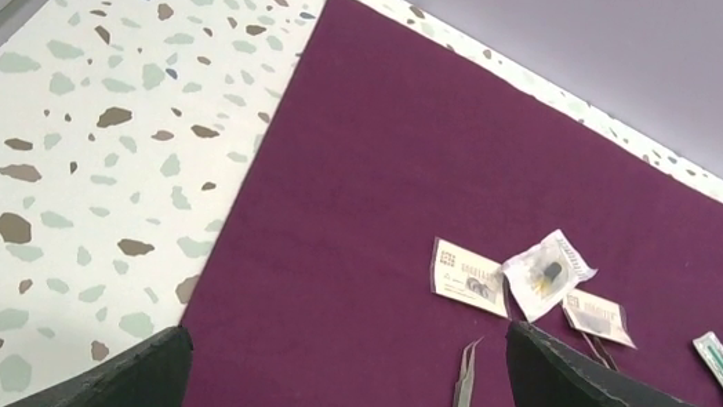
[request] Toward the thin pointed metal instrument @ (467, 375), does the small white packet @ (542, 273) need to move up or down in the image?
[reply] down
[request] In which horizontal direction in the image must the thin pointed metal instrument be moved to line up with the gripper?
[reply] left
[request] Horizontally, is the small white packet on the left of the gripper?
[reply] no
